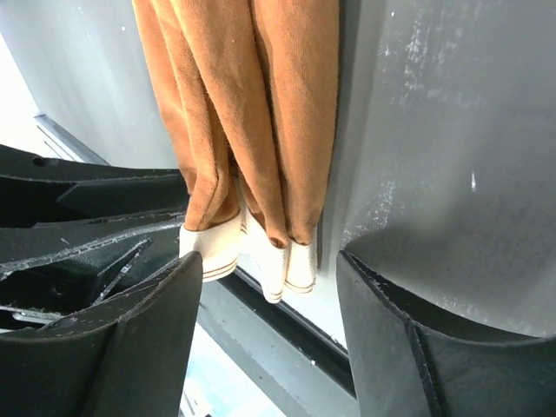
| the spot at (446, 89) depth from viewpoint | 8.7 cm |
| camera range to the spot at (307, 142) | 11.0 cm |
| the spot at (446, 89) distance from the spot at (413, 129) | 1.5 cm |
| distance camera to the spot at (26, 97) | 57.4 cm |
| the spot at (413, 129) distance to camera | 9.9 cm |
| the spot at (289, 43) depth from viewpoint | 9.3 cm |
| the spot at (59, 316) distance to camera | 14.5 cm |
